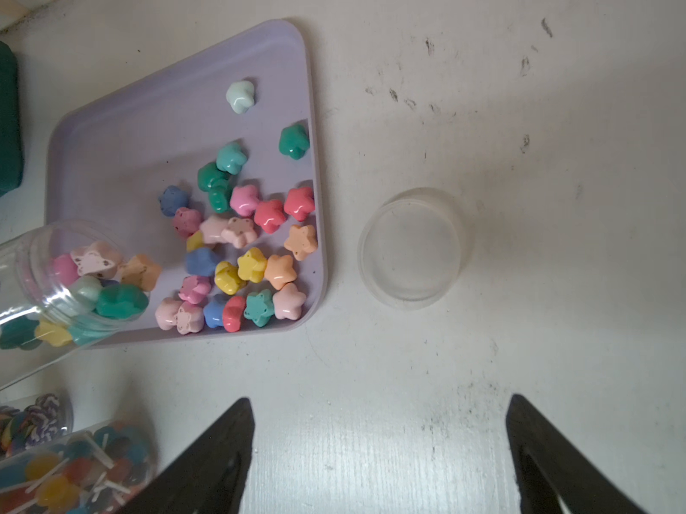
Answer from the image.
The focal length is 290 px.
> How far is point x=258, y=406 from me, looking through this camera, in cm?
Around 22.5 centimeters.
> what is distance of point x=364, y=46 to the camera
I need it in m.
Around 0.212 meters.
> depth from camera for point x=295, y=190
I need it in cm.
Around 21.4 centimeters.
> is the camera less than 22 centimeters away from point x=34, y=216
Nope.
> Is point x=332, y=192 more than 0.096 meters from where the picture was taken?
Yep.
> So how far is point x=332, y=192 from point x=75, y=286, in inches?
Around 6.6 inches.
